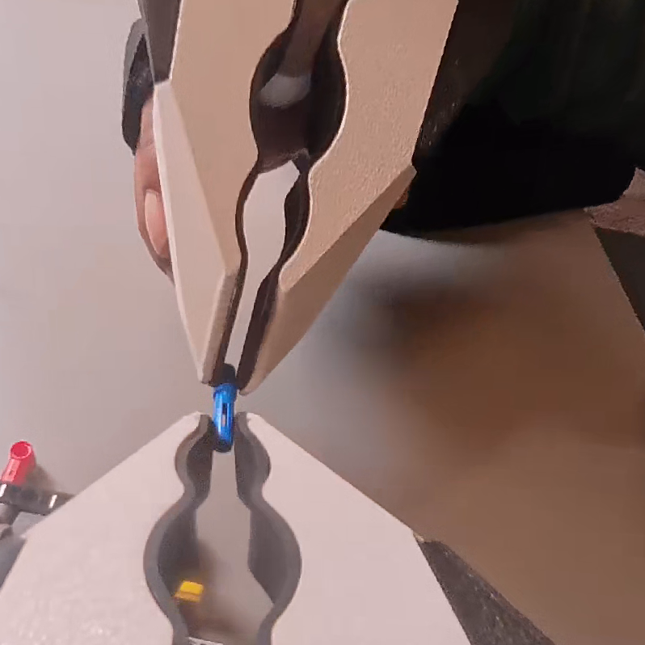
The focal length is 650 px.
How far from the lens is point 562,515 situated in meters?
0.23

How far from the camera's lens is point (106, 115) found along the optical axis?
360 millimetres

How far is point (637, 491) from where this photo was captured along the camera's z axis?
0.806ft

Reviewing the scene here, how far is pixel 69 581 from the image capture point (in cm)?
7.8

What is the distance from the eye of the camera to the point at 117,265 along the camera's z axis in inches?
11.00

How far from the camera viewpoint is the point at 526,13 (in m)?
0.29

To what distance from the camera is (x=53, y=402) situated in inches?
8.70

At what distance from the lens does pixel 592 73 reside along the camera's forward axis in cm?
32.3

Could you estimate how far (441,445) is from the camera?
0.796ft
